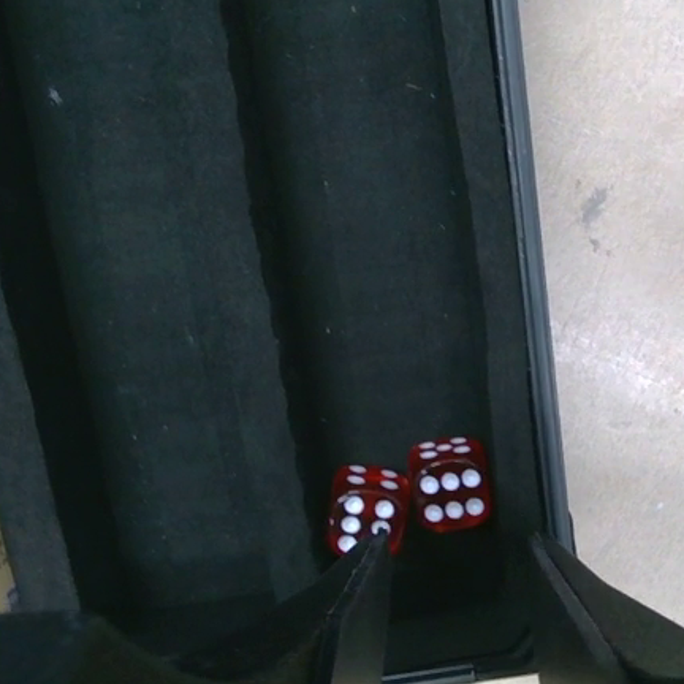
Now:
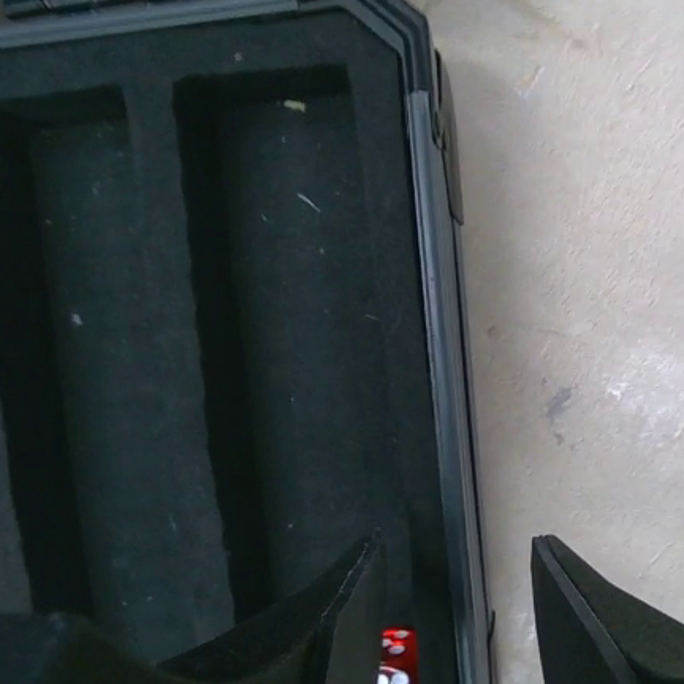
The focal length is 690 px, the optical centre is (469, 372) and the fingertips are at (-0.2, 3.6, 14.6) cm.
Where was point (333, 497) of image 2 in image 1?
[376, 295]
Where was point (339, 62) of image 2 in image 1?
out of view
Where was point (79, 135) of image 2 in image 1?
out of view
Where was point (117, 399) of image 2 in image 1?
[114, 192]
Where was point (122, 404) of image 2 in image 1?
[120, 198]
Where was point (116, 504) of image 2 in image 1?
[118, 319]
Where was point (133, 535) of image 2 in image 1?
[142, 356]
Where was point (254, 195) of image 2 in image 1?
out of view
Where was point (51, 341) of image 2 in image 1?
[23, 116]
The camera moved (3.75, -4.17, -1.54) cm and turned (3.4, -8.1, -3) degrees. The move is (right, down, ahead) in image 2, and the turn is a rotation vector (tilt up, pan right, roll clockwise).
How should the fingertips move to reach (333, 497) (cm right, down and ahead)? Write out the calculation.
Match in image 1: (376, 295)
Lens distortion: small
With the camera's turn undone = (376, 295) rotated by (-3.4, 8.1, 3) degrees = (477, 335)
Shift in y = 335 - 497 = -162 px
Pixels from centre = 335 - 372 = -37 px
Depth = (focal length * move down - pixels from centre * move ahead) / shift = (690 * (-4.17) - (-37) * (-1.54)) / (-162) = (-2877.3 - 56.98) / (-162) = -2934.28 / (-162) = 18.1 cm
Right of the camera = (x - centre x) * depth / focal length = (333 - 469) * 18.1 / 690 = -3.6 cm
Down from the camera = (y - centre y) * depth / focal length = (497 - 372) * 18.1 / 690 = 3.3 cm
From the fingertips = (right, down, depth) - fingertips = (-3.6, 3.3, 18.1) - (-0.2, 3.6, 14.6) = (-3.4, -0.3, 3.5) cm
Between the fingers? no
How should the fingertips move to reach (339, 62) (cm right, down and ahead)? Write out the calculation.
Match in image 1: out of view, so can't triangulate
Depth: about 14.9 cm
Right of the camera = (x - centre x) * depth / focal length = (339 - 469) * 14.9 / 690 = -2.8 cm
Down from the camera = (y - centre y) * depth / focal length = (62 - 372) * 14.9 / 690 = -6.7 cm
From the fingertips = (right, down, depth) - fingertips = (-2.8, -6.7, 14.9) - (-0.2, 3.6, 14.6) = (-2.6, -10.3, 0.3) cm
Between the fingers? no
